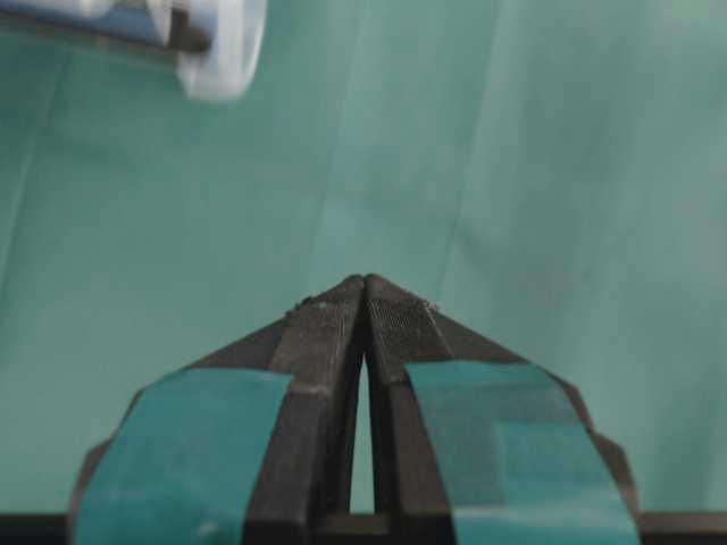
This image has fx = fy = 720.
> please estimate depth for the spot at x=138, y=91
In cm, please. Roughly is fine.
42 centimeters
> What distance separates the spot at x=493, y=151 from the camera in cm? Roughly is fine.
45 centimeters
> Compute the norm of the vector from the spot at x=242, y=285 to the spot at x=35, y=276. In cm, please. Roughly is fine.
11 centimeters
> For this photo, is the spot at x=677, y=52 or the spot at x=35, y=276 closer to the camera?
the spot at x=35, y=276
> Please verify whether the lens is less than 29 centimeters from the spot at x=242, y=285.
no
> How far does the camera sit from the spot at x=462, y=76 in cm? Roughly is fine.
45 centimeters
